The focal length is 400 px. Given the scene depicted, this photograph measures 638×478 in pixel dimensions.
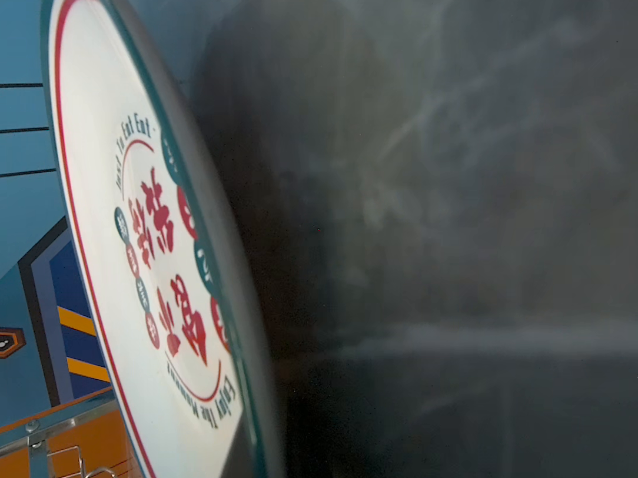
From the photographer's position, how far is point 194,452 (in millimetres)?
161

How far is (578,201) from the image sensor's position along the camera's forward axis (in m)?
0.044

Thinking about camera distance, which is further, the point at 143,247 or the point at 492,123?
the point at 143,247

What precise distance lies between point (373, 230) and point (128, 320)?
171 mm

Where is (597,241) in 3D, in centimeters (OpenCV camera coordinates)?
(2.8, 0.0, 4.4)

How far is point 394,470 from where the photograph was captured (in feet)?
0.254

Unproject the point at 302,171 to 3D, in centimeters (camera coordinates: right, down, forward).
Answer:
(-0.4, -1.3, 8.0)

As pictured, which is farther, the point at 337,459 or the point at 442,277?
the point at 337,459

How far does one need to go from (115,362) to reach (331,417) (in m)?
0.159

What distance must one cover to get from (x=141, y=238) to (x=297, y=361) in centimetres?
10.2

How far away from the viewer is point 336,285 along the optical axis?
0.261 ft

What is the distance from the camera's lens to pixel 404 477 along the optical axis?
0.075m

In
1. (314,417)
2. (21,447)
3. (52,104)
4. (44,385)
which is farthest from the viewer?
(44,385)

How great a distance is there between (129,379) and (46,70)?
14.2 cm

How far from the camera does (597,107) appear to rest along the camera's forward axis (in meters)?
0.041

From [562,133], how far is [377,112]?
0.98 inches

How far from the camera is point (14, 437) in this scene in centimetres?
30.2

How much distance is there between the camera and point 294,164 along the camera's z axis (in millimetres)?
82

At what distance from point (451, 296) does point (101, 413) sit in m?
0.377

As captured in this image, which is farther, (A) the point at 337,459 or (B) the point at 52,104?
(B) the point at 52,104

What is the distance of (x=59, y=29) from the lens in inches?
4.99

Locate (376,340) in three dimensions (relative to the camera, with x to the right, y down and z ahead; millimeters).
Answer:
(10, 16, 74)

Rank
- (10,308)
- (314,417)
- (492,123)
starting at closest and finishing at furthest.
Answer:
(492,123)
(314,417)
(10,308)
